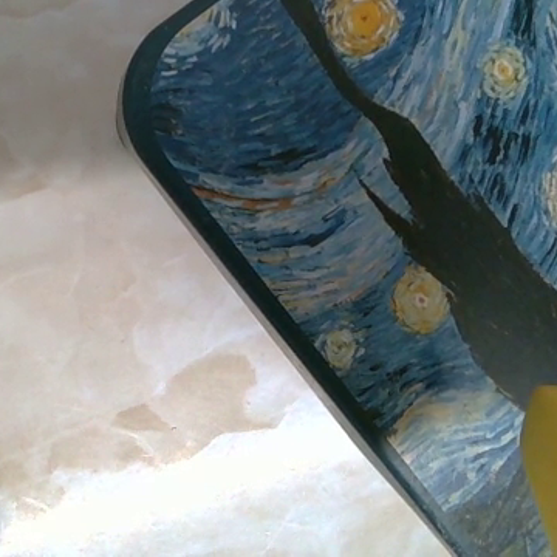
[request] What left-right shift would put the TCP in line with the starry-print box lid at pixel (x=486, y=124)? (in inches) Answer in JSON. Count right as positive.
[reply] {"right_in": 1.6}
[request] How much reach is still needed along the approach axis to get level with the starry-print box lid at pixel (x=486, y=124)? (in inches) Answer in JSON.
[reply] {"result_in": 1.1}
